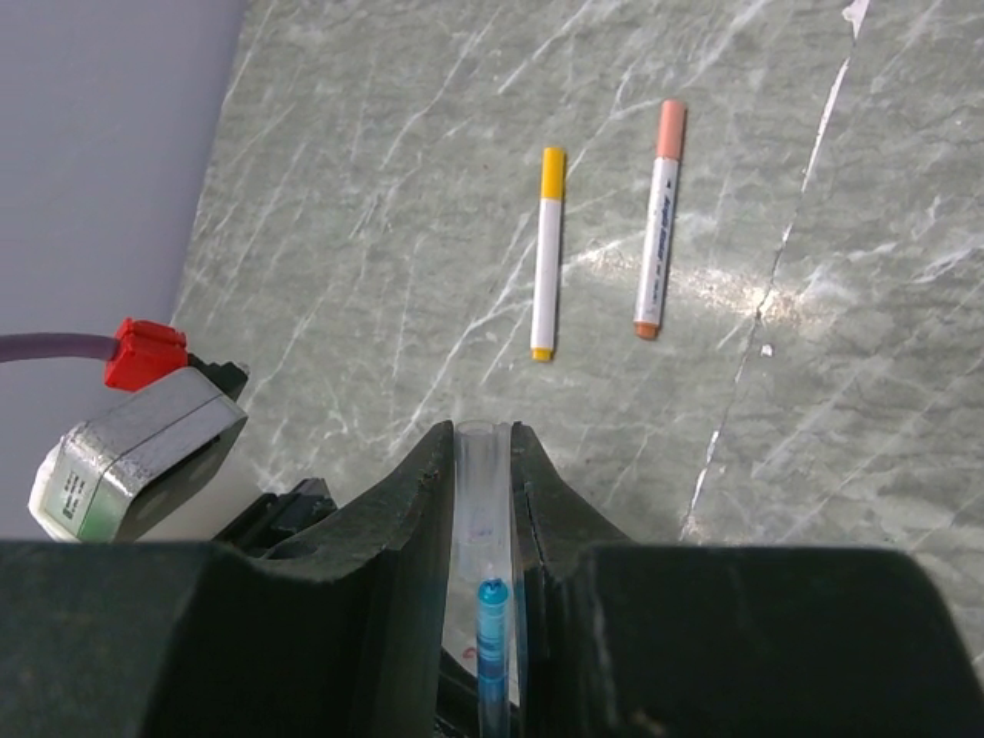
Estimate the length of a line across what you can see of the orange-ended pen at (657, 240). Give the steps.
Actual size ≈ 12.4 cm
Edge pixels: (645, 338), (675, 100)
Apparent size = √((675 - 645)² + (338 - 100)²) = 240 px
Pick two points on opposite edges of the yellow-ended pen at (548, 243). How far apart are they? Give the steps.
Actual size ≈ 12.2 cm
Edge pixels: (541, 360), (554, 149)
Apparent size = √((554 - 541)² + (360 - 149)²) = 211 px
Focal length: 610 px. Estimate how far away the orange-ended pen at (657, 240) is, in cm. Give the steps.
Distance from the camera = focal length · actual size / apparent size = 610 · 12.4 / 240 = 31.5 cm
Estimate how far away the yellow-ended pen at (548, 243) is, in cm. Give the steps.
Distance from the camera = focal length · actual size / apparent size = 610 · 12.2 / 211 = 35.3 cm
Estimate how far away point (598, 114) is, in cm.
34.2
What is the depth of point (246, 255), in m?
0.51
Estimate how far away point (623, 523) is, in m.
0.32
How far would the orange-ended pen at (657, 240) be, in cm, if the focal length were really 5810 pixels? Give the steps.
Distance from the camera = focal length · actual size / apparent size = 5810 · 12.4 / 240 = 300.2 cm
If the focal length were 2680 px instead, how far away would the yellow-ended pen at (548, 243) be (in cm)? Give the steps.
Distance from the camera = focal length · actual size / apparent size = 2680 · 12.2 / 211 = 155.0 cm
